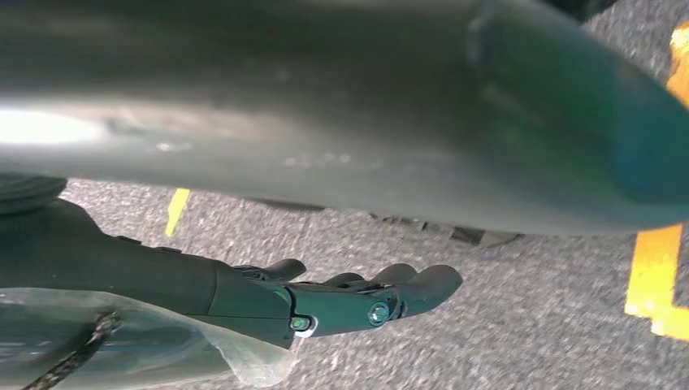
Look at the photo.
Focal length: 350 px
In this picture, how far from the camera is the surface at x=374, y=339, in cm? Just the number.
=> 35.2
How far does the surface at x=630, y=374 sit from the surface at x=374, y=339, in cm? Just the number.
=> 22.1
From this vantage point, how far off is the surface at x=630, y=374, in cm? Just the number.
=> 29.6
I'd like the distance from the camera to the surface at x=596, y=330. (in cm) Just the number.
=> 31.4
